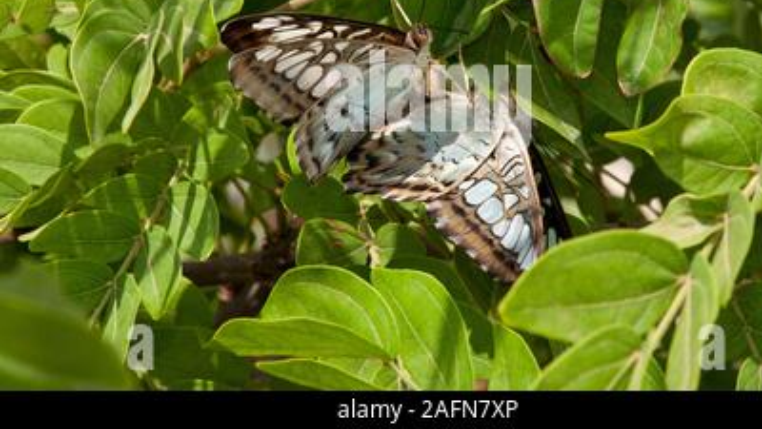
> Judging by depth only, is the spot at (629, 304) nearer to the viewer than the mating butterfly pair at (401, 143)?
Yes.
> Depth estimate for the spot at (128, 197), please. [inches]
17.9 inches.
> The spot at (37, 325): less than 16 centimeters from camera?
No.
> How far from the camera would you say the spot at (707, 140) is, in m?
0.402 meters.
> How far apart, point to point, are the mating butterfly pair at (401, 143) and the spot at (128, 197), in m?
0.059 meters.
